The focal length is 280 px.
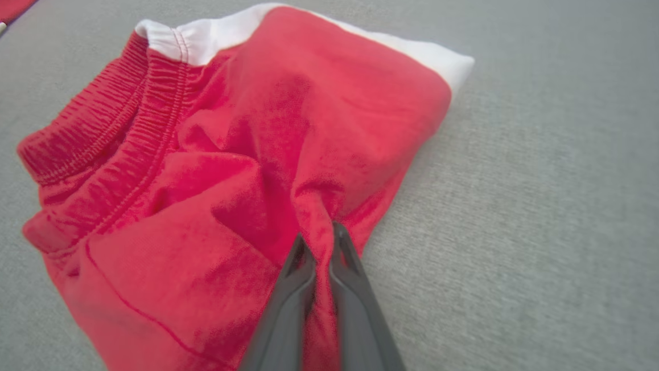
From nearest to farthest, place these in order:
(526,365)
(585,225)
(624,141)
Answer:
(526,365) → (585,225) → (624,141)

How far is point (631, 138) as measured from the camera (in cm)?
14.3

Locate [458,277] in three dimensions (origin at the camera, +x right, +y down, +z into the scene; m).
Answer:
(0.053, 0.038, 0.114)

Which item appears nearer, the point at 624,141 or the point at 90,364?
the point at 90,364

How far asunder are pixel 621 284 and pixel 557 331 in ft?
0.110

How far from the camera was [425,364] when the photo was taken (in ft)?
0.326

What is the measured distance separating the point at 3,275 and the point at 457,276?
0.265 m

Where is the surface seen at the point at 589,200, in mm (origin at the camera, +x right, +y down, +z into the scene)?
(116, 7, 126)

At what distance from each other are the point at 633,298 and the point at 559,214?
0.040m

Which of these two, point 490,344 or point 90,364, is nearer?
point 490,344

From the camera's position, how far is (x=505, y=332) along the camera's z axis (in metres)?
0.101

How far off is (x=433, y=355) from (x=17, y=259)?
0.810 feet

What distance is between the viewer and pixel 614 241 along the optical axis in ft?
0.374

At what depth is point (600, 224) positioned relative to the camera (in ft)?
0.390

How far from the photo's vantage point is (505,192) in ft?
0.435

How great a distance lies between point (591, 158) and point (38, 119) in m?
0.396

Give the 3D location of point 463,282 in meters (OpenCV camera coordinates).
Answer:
(0.054, 0.039, 0.113)

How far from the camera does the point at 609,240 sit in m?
0.114

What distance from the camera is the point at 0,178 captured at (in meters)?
0.206

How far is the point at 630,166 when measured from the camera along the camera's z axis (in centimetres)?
13.4

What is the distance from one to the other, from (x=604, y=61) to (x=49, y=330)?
13.85 inches

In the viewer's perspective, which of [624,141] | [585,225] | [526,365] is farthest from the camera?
[624,141]

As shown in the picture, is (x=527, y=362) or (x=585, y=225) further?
(x=585, y=225)
